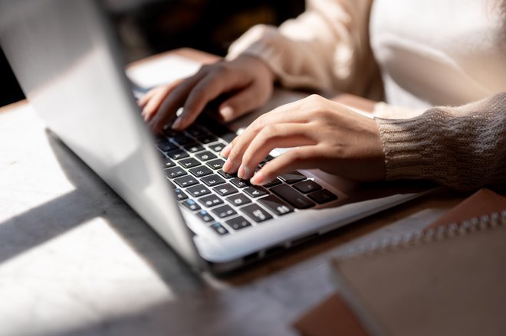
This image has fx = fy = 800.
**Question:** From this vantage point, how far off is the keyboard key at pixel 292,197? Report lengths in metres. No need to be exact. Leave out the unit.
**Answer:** 0.71

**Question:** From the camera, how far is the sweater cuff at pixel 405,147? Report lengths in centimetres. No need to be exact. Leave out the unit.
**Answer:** 74

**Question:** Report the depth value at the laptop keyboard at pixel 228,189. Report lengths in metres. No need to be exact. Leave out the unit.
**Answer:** 0.73

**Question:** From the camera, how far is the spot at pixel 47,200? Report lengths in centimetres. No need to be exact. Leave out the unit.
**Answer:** 77

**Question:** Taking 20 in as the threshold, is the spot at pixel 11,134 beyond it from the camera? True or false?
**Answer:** True.

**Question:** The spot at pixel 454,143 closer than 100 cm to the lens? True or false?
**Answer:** True.

